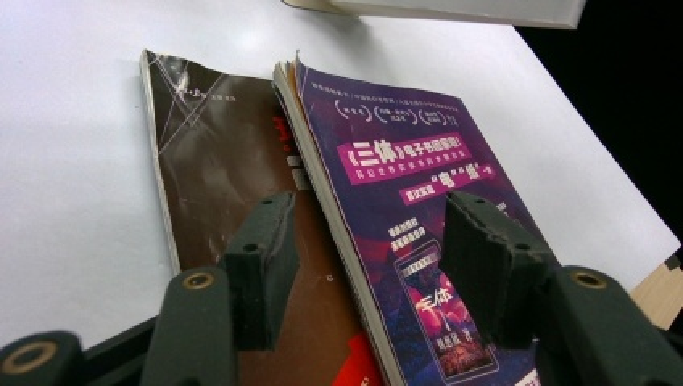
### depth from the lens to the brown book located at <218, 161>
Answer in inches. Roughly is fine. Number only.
7

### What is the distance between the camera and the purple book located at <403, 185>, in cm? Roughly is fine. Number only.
21

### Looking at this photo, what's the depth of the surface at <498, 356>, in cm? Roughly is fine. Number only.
17

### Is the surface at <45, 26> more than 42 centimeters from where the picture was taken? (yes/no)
No.

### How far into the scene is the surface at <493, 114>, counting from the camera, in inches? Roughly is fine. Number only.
15

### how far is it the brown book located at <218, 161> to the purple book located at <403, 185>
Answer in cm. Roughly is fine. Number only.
10

